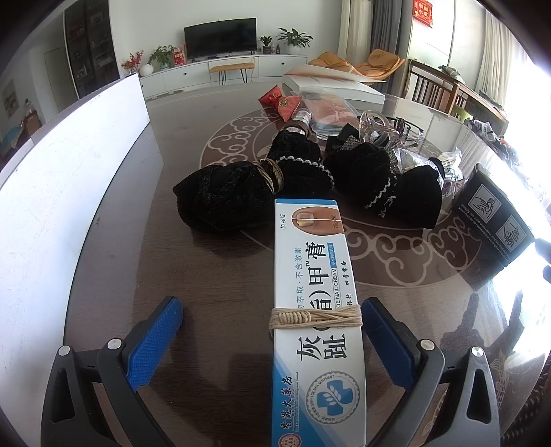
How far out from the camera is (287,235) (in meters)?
0.10

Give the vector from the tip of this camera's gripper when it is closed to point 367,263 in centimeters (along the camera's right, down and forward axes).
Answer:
(6.7, -1.9, 0.3)

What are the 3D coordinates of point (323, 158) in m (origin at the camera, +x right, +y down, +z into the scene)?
(0.057, -0.086, 0.207)

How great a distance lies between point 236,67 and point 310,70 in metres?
2.12

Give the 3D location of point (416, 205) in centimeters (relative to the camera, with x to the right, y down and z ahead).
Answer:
(11.3, -2.7, 13.4)

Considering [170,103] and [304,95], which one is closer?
[304,95]

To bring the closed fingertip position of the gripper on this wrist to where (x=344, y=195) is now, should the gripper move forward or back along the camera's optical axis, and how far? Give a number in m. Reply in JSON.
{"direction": "forward", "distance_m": 0.040}

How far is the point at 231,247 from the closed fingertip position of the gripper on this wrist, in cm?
4.1

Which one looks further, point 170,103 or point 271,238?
point 170,103

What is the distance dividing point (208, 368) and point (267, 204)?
0.338 ft

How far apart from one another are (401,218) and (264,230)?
0.12 m

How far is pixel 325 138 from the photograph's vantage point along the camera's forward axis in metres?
0.21

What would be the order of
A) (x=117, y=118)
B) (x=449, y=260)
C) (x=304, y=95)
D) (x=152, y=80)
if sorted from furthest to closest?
(x=152, y=80)
(x=304, y=95)
(x=117, y=118)
(x=449, y=260)

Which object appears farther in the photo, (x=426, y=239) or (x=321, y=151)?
(x=321, y=151)

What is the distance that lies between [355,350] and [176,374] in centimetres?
9.4

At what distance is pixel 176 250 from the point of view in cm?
14.0

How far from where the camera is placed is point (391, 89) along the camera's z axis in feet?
5.71

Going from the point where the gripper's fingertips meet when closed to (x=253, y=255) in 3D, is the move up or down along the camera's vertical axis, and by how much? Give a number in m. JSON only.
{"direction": "up", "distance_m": 0.025}

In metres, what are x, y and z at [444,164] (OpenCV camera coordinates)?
(0.199, -0.087, 0.170)

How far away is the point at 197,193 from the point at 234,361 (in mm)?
104

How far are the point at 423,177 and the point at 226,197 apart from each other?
0.15 m

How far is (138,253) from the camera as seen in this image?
138 mm

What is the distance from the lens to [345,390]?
0.06 meters

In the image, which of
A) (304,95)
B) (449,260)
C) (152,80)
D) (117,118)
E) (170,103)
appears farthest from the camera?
(152,80)

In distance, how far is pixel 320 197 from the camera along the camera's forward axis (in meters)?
0.15

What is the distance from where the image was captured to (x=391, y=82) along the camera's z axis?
5.508 ft

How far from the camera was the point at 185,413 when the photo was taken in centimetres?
7.9
